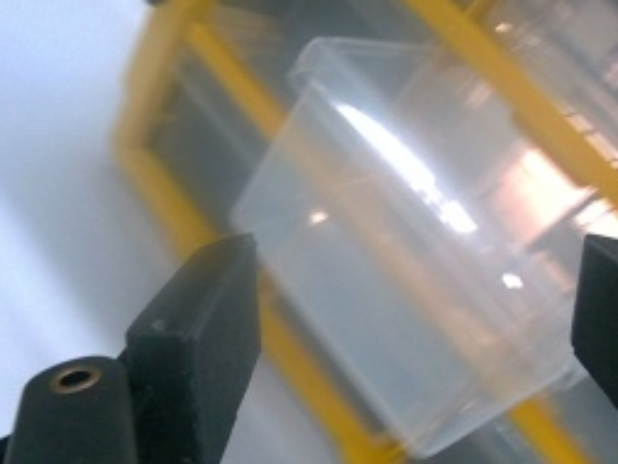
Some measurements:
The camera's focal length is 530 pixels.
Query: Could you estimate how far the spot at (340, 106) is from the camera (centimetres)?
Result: About 15.8 cm.
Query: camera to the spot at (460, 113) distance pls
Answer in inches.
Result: About 8.6 in.
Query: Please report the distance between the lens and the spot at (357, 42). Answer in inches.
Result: About 6.7 in.
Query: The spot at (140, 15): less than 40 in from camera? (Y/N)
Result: Y.
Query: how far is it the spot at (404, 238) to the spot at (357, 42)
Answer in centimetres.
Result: About 6.5 cm.
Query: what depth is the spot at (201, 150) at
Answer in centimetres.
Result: About 32.1 cm.
